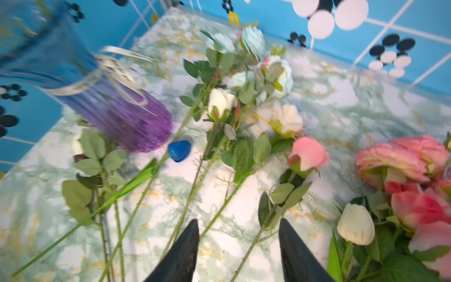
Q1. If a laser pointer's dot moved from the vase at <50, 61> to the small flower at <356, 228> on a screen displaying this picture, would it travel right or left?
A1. right

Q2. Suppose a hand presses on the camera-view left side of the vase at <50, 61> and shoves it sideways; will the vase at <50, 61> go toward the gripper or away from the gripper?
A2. toward the gripper

